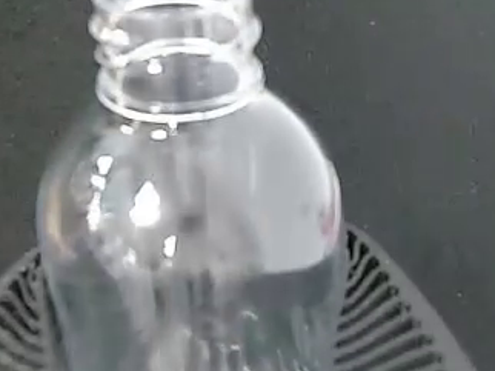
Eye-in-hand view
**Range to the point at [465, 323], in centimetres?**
23.0 cm.

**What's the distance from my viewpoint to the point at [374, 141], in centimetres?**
24.1 cm.

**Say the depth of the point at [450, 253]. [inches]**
9.3 in.

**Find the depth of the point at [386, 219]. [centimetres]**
23.4 cm.

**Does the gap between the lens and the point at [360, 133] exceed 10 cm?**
Yes.

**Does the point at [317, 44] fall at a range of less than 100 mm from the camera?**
No.

